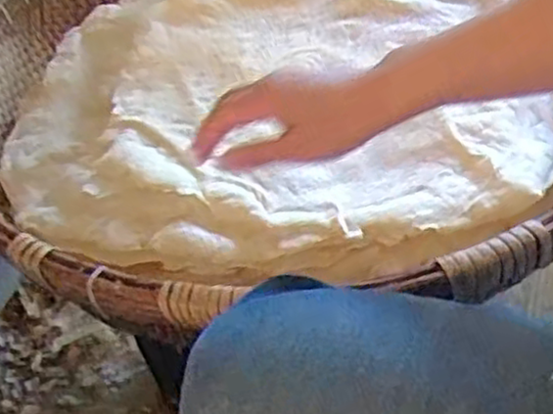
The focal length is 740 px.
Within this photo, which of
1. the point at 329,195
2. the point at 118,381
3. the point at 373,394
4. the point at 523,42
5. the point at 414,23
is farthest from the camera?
the point at 118,381

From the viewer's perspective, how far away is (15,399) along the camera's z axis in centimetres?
100.5

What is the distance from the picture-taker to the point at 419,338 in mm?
391

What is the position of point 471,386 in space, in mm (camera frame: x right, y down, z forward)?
(101, 93, 377)

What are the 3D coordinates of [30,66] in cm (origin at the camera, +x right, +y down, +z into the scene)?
(-28.6, -16.6, 90.1)

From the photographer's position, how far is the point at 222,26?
836mm

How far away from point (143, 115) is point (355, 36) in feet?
0.820

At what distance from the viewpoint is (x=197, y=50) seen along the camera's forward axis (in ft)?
2.683

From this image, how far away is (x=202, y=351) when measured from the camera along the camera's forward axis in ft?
1.326

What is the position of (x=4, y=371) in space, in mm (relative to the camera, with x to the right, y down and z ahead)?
(-357, 217, 1031)

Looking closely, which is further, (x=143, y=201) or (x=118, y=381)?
(x=118, y=381)

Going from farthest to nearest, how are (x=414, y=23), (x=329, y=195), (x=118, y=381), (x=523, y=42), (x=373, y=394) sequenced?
1. (x=118, y=381)
2. (x=414, y=23)
3. (x=329, y=195)
4. (x=523, y=42)
5. (x=373, y=394)

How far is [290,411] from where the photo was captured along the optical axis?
0.376 metres

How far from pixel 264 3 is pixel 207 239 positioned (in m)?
0.351

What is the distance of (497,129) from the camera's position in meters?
0.696

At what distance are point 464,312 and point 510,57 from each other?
0.179m

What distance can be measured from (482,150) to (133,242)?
325 mm

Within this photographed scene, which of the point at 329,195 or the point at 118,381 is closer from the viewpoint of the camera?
the point at 329,195

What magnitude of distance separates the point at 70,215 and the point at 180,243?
124 millimetres

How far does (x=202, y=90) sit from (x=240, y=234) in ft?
0.680

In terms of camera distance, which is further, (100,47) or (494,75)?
(100,47)

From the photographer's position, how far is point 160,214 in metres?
0.641

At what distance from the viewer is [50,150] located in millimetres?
765
